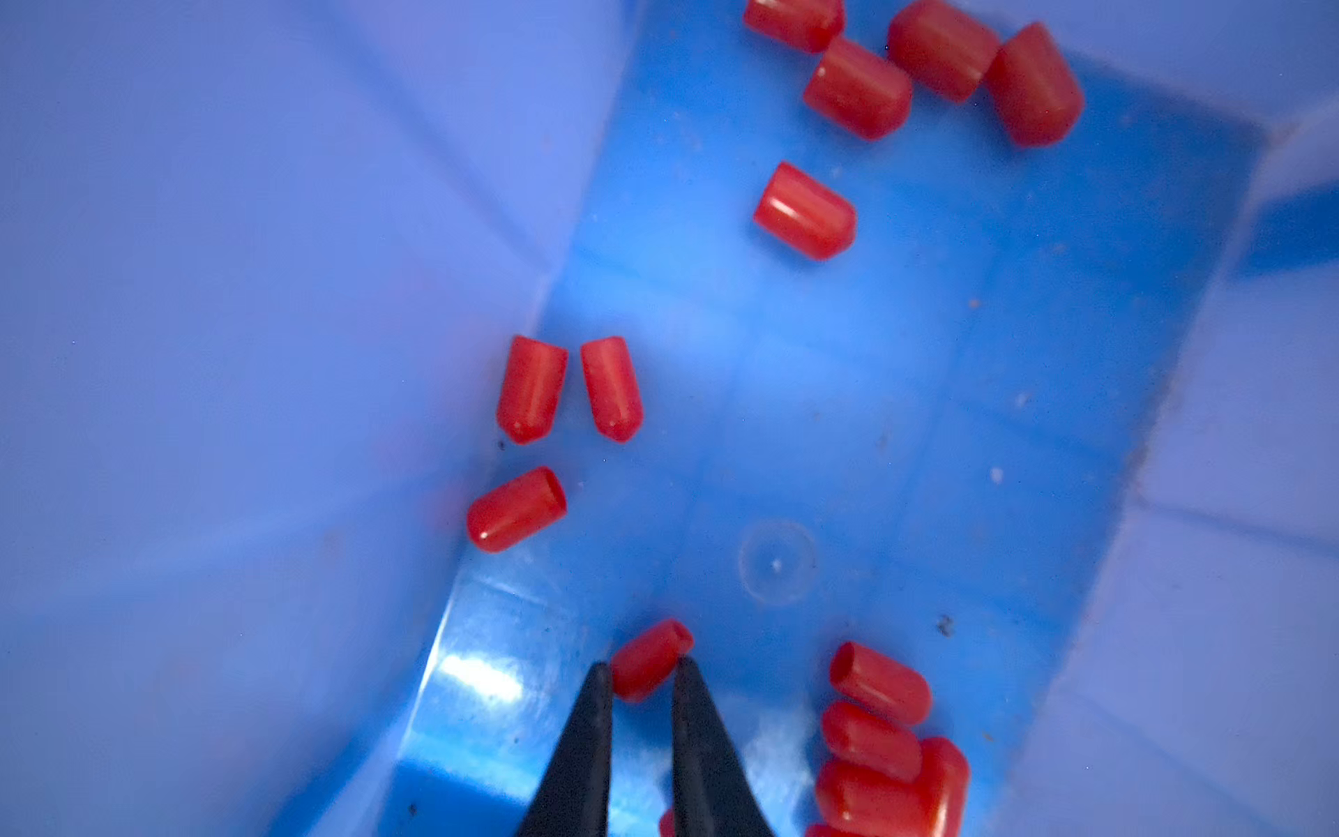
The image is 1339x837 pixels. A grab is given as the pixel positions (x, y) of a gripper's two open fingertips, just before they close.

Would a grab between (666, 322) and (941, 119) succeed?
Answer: No

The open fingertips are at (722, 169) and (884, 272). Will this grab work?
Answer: Yes

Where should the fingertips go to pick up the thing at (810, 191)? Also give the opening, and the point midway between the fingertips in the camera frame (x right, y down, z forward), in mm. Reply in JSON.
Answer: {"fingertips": [[642, 206], [962, 236]], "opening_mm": 65, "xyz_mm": [31, -37, 94]}

